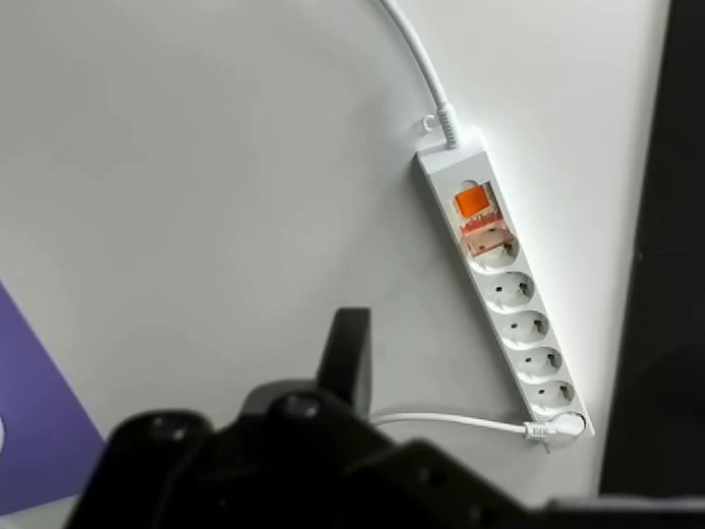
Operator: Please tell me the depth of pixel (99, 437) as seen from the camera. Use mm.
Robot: 667 millimetres
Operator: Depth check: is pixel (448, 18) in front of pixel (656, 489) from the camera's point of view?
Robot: yep
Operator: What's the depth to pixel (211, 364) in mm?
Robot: 639 millimetres
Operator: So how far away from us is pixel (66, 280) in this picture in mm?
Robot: 583 millimetres
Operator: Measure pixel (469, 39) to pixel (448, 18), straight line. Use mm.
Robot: 21 millimetres
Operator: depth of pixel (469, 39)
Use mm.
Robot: 512 millimetres
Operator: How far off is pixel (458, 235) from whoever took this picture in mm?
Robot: 548 millimetres
